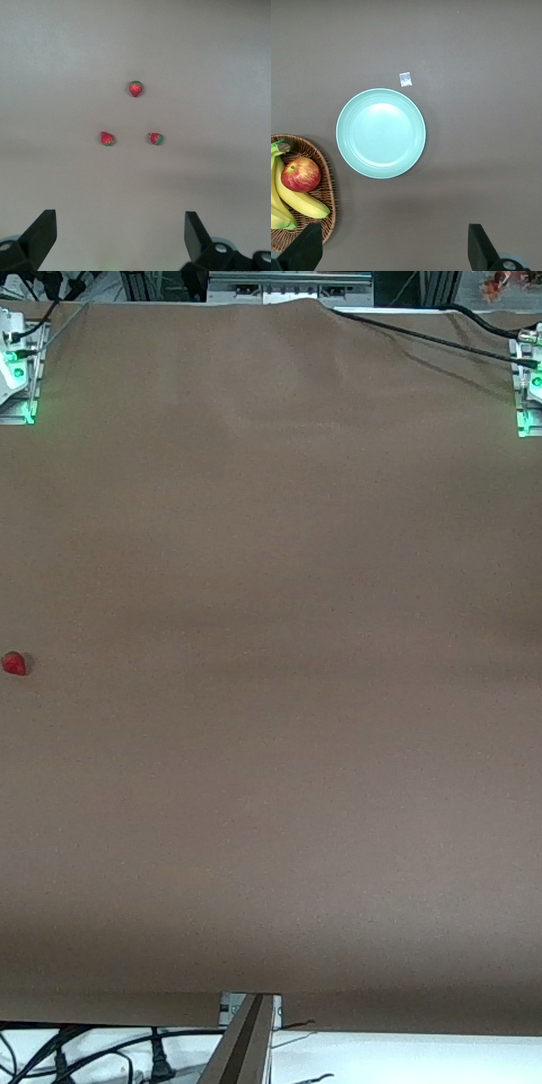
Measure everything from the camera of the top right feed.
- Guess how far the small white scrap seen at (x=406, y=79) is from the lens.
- Close to 56 centimetres.
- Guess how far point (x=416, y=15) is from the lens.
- Close to 54 centimetres.
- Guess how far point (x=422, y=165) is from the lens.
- Close to 56 centimetres.
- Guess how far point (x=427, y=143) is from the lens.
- Close to 56 centimetres.
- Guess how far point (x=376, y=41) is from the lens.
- Close to 55 centimetres.
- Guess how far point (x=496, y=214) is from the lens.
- Close to 56 centimetres.
